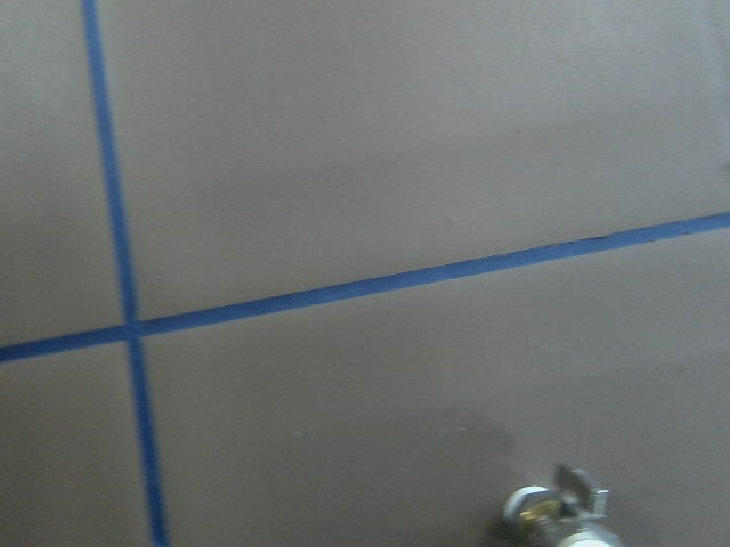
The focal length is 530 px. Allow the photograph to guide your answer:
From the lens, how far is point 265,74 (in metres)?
0.351

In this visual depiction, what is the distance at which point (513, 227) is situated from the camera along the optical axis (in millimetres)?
346

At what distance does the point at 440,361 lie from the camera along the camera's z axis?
1.108 feet

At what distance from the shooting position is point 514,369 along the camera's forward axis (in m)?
0.338

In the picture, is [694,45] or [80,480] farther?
[694,45]

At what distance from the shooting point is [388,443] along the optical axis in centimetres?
33.3

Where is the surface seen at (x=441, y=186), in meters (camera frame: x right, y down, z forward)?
(0.050, -0.059, 0.347)

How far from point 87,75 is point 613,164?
35.2 cm

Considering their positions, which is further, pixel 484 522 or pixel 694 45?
pixel 694 45

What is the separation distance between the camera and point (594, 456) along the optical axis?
0.335 metres

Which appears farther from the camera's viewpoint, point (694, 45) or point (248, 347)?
point (694, 45)

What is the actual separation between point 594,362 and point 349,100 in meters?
0.233

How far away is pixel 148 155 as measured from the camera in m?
0.345

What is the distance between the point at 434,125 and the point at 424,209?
56 millimetres

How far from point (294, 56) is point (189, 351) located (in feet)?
0.672

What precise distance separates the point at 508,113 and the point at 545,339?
15.1cm

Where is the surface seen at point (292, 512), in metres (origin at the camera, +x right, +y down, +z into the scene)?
(-0.045, 0.146, 0.328)

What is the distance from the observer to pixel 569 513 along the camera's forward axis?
331 mm

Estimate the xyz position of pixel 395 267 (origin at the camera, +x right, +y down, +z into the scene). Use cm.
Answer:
(1.9, -0.6, 34.2)

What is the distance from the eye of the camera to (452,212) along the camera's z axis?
1.135 ft

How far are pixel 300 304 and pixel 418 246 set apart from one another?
0.084 meters
